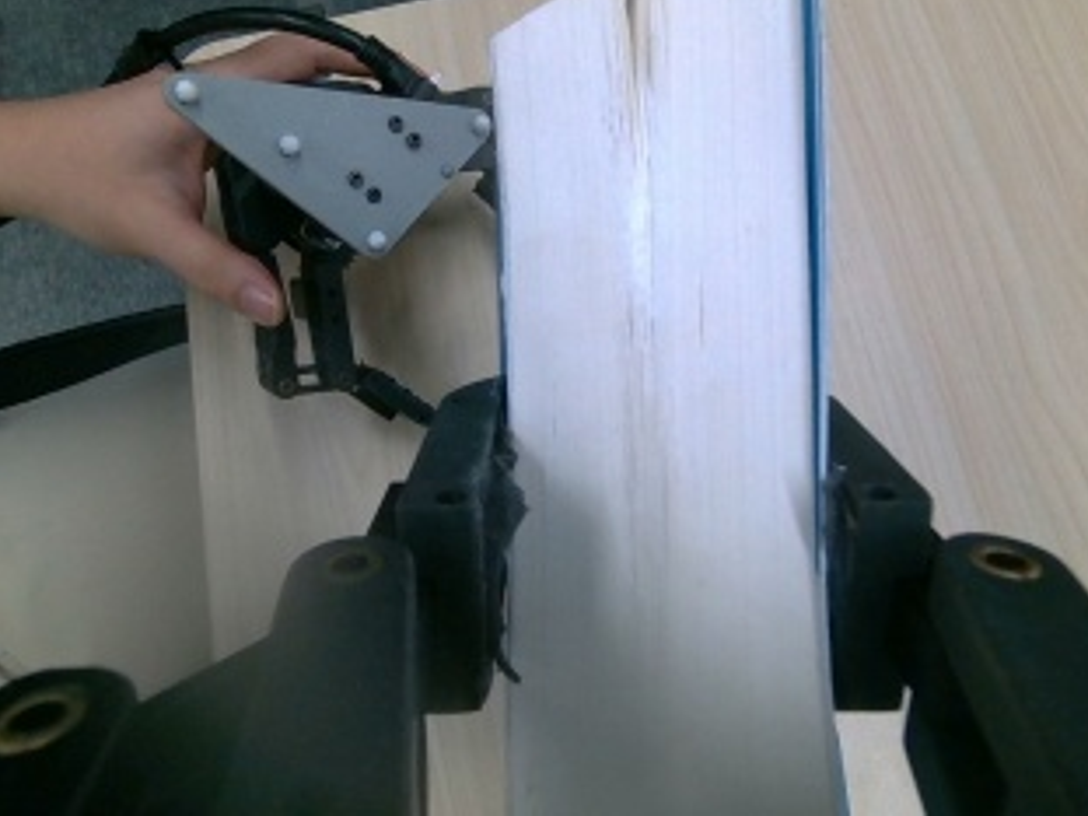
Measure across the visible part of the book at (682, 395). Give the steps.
Actual size ≈ 3.4 cm
Endpoints: (508, 400), (809, 393)
Size in the image = √((809 − 508)² + (400 − 393)²) = 301 px
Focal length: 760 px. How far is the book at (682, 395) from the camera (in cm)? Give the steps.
Depth = focal length × actual size ÷ size in the image = 760 × 3.4 ÷ 301 = 8.6 cm
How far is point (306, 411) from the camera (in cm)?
33.7
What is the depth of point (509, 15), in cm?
38.7
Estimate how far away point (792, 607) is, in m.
0.080
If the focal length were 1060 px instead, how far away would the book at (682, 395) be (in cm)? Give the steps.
Depth = focal length × actual size ÷ size in the image = 1060 × 3.4 ÷ 301 = 12.0 cm
